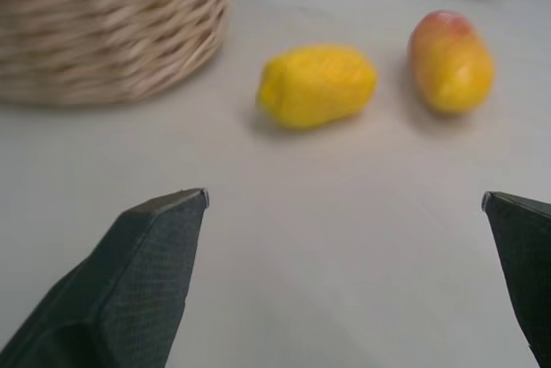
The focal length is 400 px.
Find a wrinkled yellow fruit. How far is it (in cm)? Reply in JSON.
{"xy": [313, 86], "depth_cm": 22.7}
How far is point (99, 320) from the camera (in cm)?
5.4
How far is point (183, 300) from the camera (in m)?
0.09
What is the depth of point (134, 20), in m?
0.21
